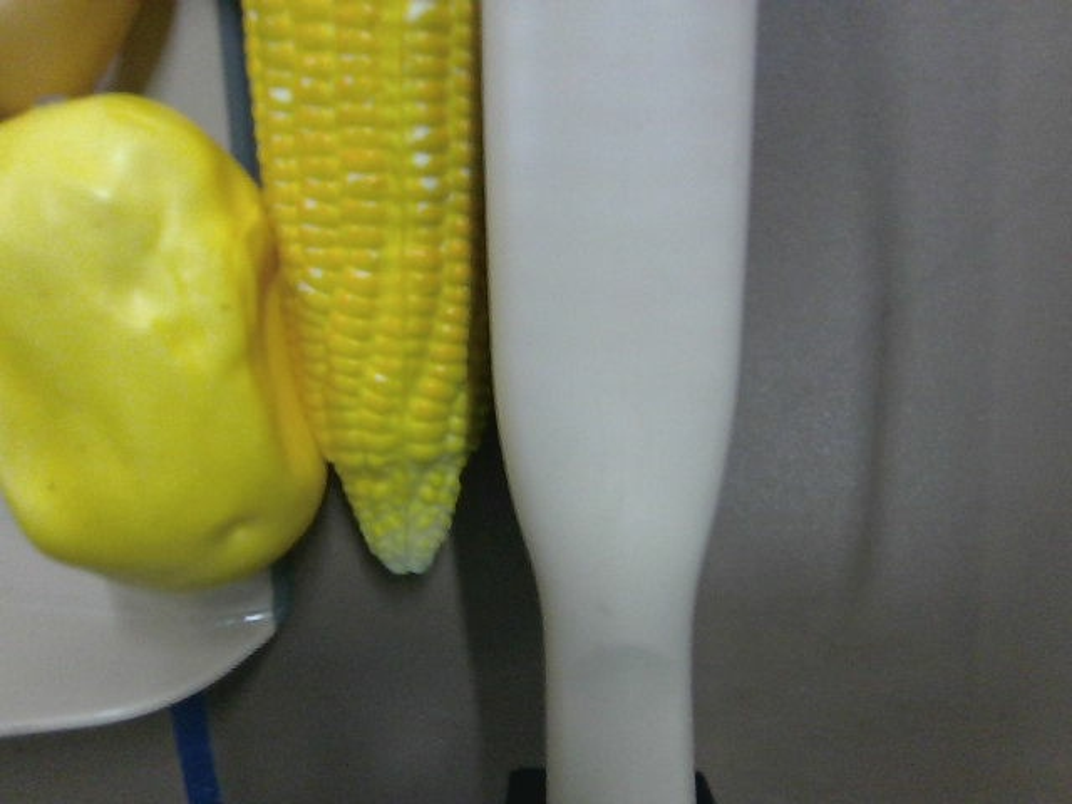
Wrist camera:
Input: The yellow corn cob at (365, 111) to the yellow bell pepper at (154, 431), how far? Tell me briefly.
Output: Looks like 6.5 centimeters.
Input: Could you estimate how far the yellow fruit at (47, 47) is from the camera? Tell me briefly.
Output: Roughly 15.1 centimeters from the viewpoint.
